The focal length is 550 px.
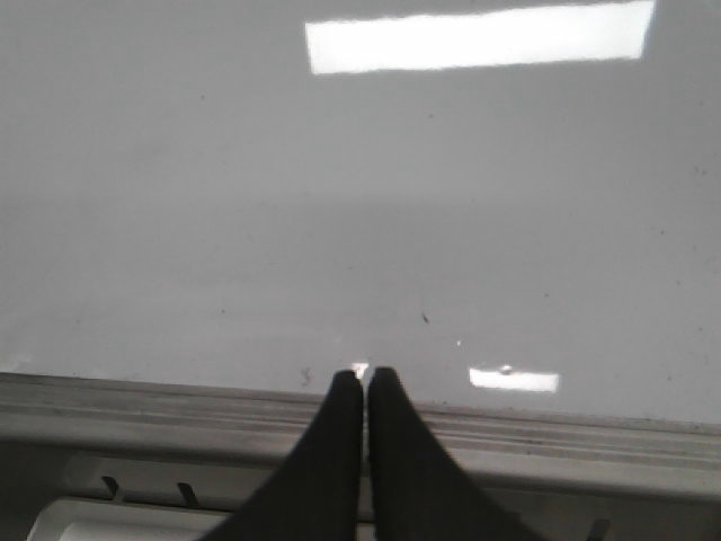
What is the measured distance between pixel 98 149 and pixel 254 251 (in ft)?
0.211

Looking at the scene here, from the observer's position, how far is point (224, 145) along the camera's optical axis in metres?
0.183

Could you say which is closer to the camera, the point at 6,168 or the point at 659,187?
the point at 659,187

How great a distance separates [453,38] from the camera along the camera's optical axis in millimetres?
177

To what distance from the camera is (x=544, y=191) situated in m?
0.170

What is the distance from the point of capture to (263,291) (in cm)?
17.7

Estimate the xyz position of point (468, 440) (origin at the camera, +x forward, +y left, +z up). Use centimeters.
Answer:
(16.9, -3.1, -5.5)

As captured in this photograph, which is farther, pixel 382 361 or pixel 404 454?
pixel 382 361

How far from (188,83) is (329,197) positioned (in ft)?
0.203

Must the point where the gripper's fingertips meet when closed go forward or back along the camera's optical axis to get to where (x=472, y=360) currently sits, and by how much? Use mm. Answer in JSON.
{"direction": "forward", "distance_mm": 51}

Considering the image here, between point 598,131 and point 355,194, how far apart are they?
0.077 metres

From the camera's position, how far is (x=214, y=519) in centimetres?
29.1

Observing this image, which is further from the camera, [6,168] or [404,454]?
[6,168]

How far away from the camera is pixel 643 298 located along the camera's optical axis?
0.165m

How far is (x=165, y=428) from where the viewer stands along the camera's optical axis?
18.8cm

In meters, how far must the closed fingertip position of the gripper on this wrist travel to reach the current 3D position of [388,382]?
0.016

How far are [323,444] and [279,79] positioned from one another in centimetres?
13.4

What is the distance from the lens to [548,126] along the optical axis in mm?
172

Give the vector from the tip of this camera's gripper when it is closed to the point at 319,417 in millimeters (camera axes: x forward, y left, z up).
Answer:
(-25, 8, 5)

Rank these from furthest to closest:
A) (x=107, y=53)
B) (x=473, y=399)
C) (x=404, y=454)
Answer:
(x=107, y=53) > (x=473, y=399) > (x=404, y=454)

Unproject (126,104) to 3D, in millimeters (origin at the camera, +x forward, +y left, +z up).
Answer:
(187, 80, 52)

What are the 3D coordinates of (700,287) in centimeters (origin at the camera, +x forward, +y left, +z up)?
(16.3, -9.8, -0.8)

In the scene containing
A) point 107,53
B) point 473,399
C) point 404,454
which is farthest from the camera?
point 107,53

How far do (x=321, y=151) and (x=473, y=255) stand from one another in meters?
0.059

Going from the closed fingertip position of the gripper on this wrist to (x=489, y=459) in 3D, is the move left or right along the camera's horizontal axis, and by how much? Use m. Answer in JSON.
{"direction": "right", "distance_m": 0.038}

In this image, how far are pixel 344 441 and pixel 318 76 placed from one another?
131mm

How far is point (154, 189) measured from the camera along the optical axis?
0.184 metres
